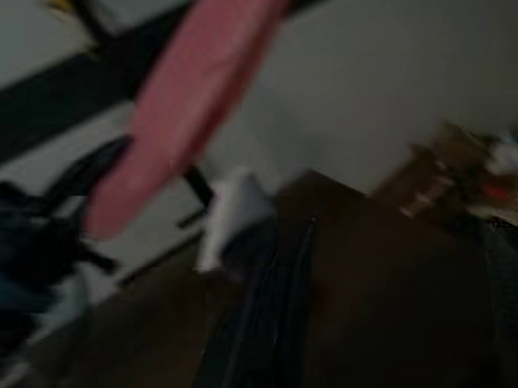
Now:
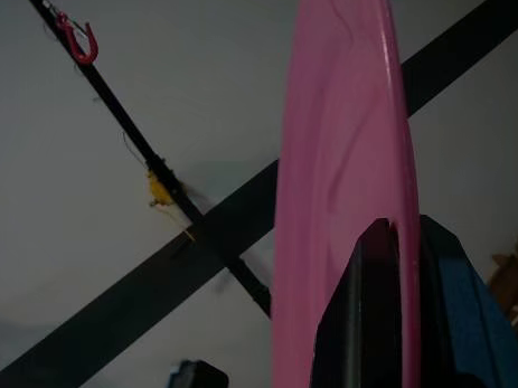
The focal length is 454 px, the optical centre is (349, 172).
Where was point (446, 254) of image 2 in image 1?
on the gripper
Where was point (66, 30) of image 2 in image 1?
out of view
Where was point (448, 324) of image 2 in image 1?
on the gripper
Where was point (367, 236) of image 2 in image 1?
on the gripper
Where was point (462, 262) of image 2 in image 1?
on the gripper
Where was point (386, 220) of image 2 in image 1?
on the gripper
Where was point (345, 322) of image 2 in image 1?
on the gripper
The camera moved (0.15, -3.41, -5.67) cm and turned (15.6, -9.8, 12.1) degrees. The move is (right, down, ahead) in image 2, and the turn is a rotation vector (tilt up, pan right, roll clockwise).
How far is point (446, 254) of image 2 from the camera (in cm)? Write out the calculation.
Match in image 1: it moves with the camera, so can't triangulate
Estimated depth ≈ 8.2 cm
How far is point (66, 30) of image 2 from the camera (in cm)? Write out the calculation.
Match in image 1: out of view, so can't triangulate
Estimated depth ≈ 101.5 cm
